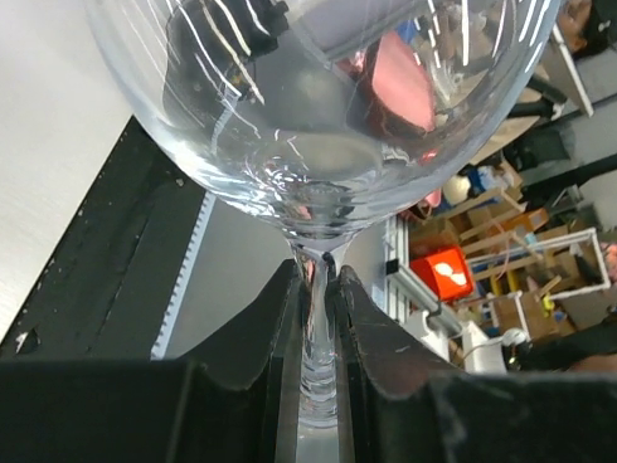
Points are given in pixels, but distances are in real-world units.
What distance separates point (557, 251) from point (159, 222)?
3.592m

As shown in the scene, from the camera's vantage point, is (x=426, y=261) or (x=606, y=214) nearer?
(x=426, y=261)

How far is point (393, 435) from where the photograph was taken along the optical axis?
0.166 feet

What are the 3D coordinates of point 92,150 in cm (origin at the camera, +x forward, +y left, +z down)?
(46.8, 20.7, -7.8)

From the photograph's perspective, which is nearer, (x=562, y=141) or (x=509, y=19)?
(x=509, y=19)

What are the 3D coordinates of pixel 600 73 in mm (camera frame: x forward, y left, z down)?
(4620, -2813, -1525)

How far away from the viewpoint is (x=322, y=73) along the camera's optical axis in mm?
90

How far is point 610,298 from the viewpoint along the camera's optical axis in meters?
3.468

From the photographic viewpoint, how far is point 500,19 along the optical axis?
88 mm

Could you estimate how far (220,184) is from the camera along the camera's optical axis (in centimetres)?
10.4

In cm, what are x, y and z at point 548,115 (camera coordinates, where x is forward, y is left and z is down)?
(129.2, -64.2, -31.2)

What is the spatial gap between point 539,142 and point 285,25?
469.7cm

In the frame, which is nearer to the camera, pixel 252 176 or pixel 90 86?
pixel 252 176

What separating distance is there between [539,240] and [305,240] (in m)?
3.818

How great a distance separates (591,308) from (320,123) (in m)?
3.948

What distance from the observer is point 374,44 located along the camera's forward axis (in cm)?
8.8

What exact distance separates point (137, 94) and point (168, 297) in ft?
1.334

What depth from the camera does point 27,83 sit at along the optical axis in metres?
0.434

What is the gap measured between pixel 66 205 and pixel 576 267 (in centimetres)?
368.4

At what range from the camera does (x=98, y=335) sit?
0.410 meters

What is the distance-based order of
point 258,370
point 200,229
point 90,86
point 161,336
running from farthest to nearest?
point 200,229 → point 90,86 → point 161,336 → point 258,370

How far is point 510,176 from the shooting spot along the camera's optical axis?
3570mm

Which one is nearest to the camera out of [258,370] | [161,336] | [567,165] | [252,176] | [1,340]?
[258,370]
